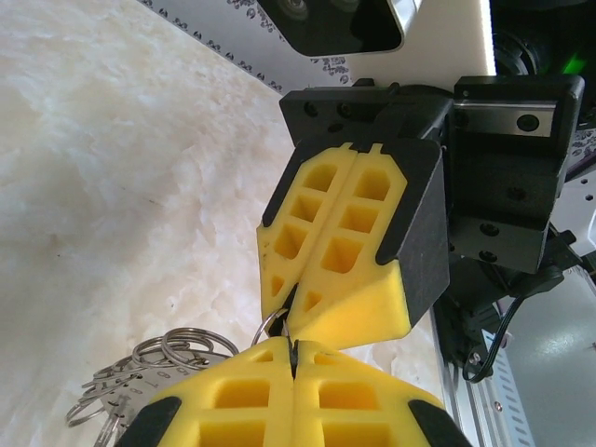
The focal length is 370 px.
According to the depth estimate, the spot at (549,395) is 0.450 meters from the camera.
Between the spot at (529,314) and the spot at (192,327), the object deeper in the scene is the spot at (529,314).
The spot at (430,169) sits 0.101 meters from the camera.
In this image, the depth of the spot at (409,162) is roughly 0.105 meters.
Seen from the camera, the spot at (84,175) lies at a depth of 0.282 meters.
